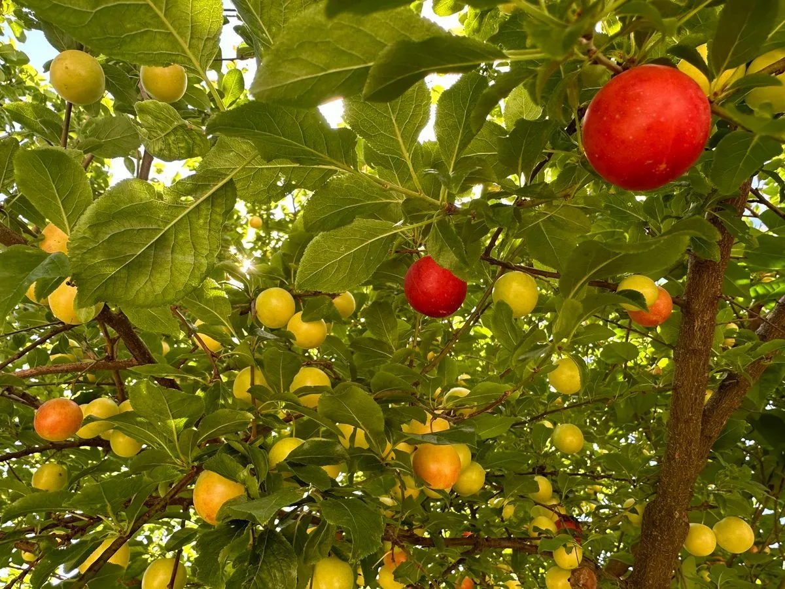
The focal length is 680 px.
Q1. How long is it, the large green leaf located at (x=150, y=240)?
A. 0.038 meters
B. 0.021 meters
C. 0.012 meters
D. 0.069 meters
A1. D

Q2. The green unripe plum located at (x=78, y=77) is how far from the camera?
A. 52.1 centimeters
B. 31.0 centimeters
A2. B

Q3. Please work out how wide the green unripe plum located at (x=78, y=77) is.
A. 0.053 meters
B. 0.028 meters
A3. B

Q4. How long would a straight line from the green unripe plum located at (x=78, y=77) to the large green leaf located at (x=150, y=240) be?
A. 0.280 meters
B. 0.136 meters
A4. B

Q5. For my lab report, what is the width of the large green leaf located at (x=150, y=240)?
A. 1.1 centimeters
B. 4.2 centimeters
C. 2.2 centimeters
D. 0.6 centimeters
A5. B

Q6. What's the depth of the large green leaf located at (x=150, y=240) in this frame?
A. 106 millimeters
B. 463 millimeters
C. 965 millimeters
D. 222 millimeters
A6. D

